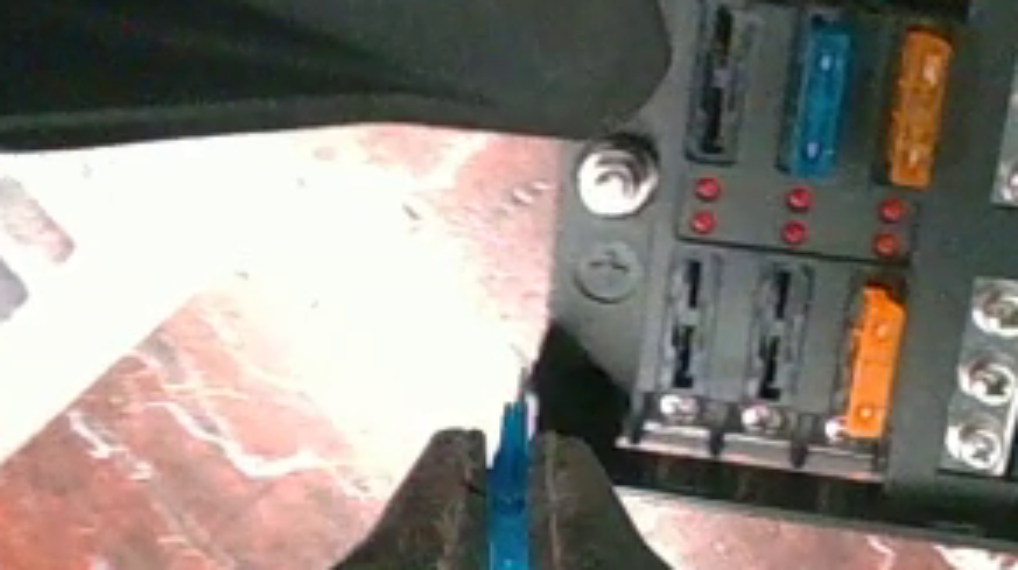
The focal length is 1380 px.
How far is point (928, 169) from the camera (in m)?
0.176
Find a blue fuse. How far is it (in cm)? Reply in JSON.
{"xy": [830, 47], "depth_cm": 17.2}
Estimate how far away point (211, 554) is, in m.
0.251
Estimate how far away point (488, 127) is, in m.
0.133
